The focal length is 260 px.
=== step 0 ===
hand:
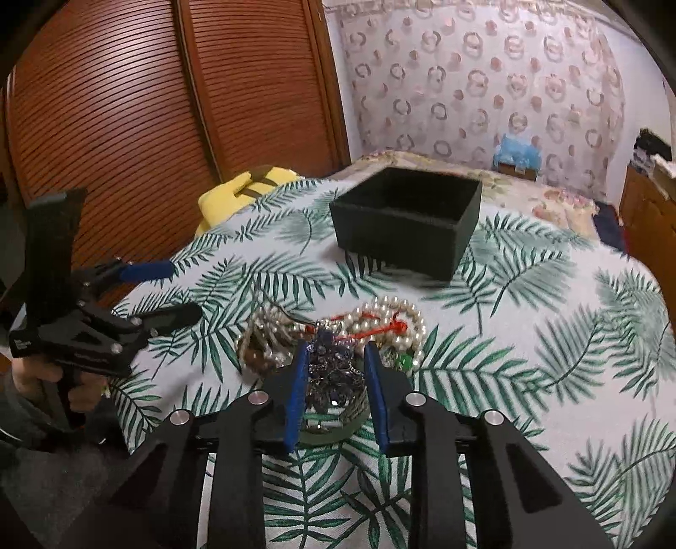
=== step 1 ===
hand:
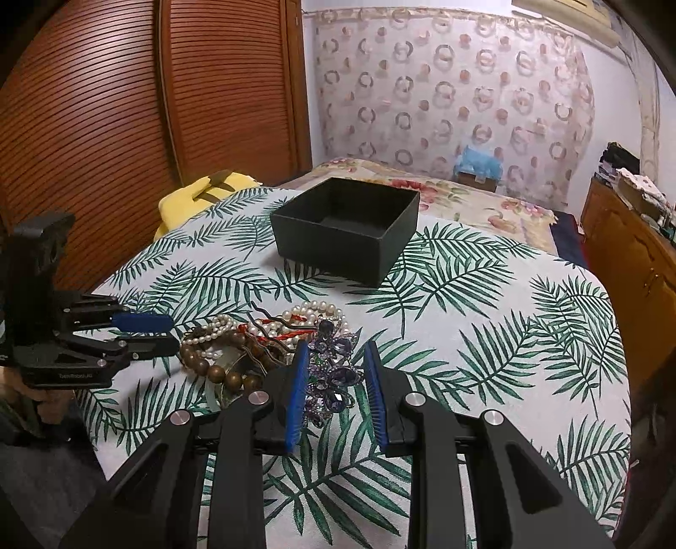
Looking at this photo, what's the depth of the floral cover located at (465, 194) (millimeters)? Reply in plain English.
Its depth is about 1133 mm.
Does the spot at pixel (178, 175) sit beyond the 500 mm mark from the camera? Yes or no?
Yes.
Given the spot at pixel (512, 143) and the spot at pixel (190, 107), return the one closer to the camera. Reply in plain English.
The spot at pixel (190, 107) is closer.
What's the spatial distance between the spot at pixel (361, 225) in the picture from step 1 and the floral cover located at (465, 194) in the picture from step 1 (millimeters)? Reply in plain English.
It's about 1062 mm.
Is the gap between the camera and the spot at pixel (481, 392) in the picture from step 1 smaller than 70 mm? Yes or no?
No.
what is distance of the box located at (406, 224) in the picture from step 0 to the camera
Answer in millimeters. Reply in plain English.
Its depth is about 207 mm.
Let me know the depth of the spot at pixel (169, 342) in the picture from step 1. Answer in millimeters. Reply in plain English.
It's about 170 mm away.
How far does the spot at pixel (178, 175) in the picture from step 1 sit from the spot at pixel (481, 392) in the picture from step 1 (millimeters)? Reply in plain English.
~1085 mm
